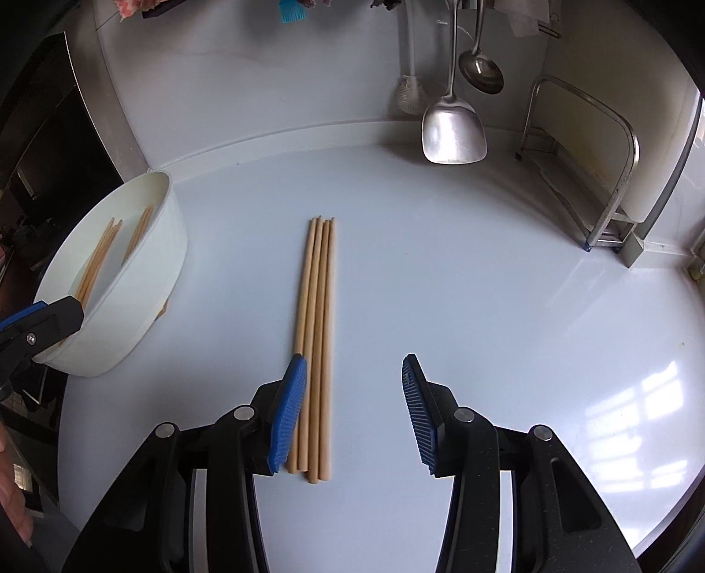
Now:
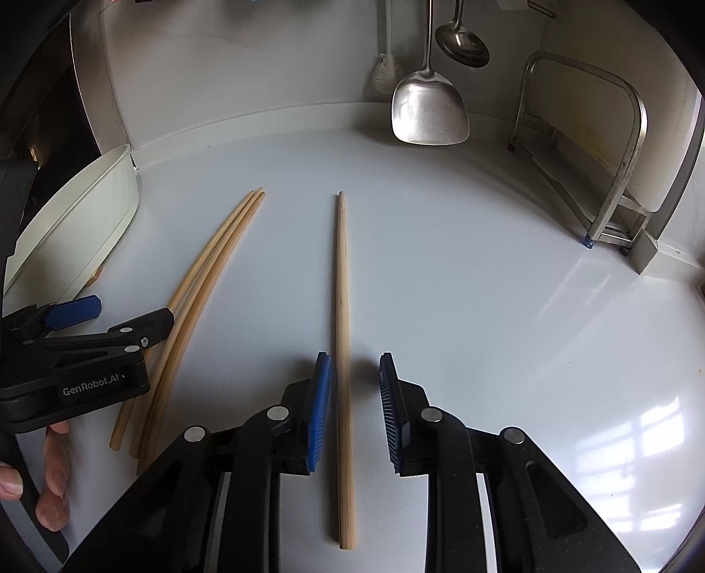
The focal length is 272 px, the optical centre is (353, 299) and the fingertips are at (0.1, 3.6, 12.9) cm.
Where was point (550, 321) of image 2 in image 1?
[557, 315]
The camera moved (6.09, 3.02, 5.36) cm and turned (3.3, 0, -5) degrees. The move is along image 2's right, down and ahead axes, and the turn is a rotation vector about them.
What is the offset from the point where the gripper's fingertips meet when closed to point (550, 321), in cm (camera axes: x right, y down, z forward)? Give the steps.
In image 1: (557, 315)
Lens distortion: too large to triangulate
Depth by eye ≈ 14.2 cm
Right of the camera ≈ 12.7 cm
Down from the camera ≈ 1.4 cm
Offset = (right, down, depth) − fingertips = (12.7, 1.4, 14.2) − (0.1, 3.6, 12.9) = (12.6, -2.2, 1.3) cm
Would closing now pinch that exact spot? no
